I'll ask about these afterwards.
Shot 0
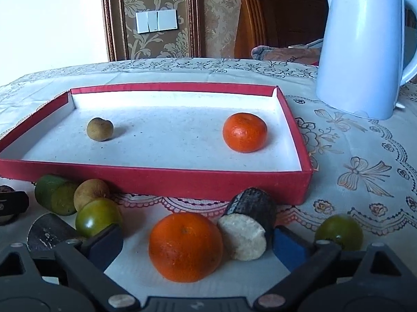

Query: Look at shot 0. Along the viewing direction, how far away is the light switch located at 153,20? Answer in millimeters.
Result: 897
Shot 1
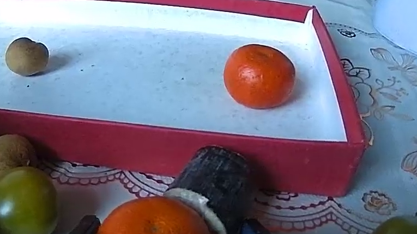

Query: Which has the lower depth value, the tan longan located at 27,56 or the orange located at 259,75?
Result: orange
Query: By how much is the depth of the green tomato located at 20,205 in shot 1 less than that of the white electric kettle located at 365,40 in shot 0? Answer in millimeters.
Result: 130
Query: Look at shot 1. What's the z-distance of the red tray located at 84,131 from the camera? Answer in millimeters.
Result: 184
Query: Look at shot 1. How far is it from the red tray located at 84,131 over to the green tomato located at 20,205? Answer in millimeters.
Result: 49
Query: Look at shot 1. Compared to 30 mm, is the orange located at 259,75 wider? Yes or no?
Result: yes
